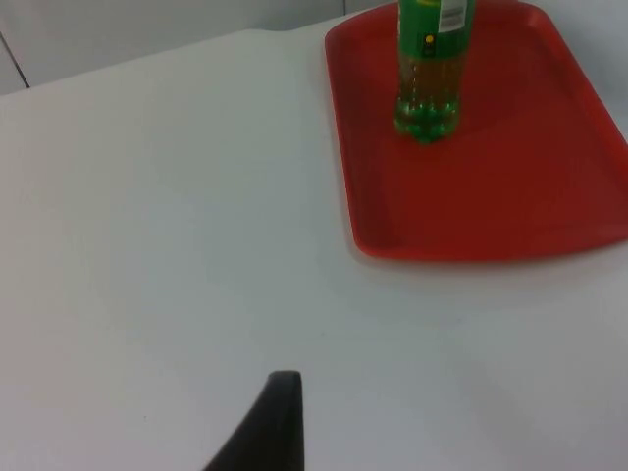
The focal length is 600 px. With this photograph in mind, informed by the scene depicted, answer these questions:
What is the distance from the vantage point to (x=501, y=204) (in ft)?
1.72

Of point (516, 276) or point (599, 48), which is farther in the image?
point (599, 48)

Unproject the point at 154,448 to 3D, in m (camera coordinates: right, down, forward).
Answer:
(-0.109, 0.136, 0.407)

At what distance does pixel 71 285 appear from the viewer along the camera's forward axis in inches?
19.76

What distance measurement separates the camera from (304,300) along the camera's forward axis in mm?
476

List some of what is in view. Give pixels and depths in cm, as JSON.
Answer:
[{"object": "tray", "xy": [509, 186], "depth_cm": 53.8}]

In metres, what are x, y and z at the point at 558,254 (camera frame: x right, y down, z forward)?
(0.185, 0.007, 0.466)

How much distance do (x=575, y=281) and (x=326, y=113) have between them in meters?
0.30

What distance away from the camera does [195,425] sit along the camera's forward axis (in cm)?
41.5

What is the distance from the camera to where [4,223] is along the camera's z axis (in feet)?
1.82

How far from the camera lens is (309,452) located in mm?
398

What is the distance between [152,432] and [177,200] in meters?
0.22

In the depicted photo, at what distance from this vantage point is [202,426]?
41.5cm

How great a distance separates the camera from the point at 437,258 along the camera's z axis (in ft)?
1.55

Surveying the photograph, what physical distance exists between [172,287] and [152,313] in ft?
0.09

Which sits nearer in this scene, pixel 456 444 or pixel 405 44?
pixel 456 444

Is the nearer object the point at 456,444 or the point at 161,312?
the point at 456,444

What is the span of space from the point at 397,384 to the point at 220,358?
0.431 ft
